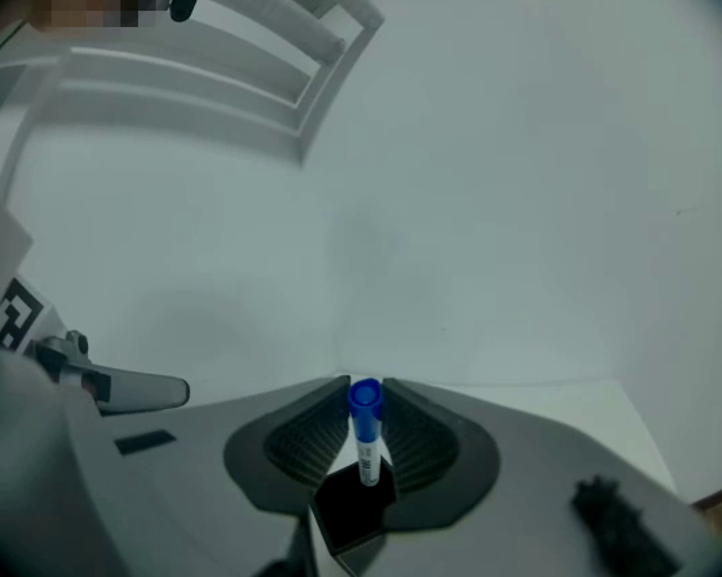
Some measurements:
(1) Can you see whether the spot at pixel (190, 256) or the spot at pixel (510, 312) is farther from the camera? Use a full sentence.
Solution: Of the spot at pixel (190, 256) and the spot at pixel (510, 312), the more remote from the camera is the spot at pixel (190, 256).
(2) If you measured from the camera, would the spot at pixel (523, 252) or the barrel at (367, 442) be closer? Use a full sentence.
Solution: Depth-wise, of the spot at pixel (523, 252) and the barrel at (367, 442), the nearer is the barrel at (367, 442).
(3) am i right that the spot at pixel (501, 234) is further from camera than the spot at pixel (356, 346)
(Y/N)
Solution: N
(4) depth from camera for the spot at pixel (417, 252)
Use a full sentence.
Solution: In camera coordinates, the spot at pixel (417, 252) has a depth of 494 mm.
